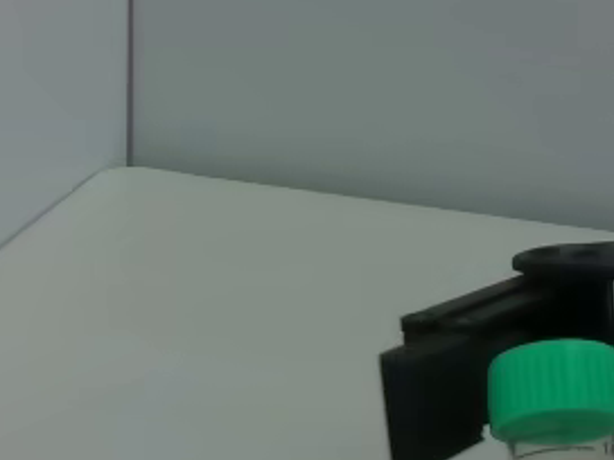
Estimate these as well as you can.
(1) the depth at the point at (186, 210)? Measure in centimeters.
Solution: approximately 79.5 cm
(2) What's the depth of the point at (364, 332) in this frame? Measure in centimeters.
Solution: approximately 66.1 cm
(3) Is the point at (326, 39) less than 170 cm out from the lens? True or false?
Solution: true
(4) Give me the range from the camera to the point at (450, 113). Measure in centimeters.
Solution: approximately 80.9 cm
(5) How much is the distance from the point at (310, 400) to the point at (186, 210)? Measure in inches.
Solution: approximately 9.1 in
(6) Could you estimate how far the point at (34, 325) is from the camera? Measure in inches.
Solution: approximately 25.3 in
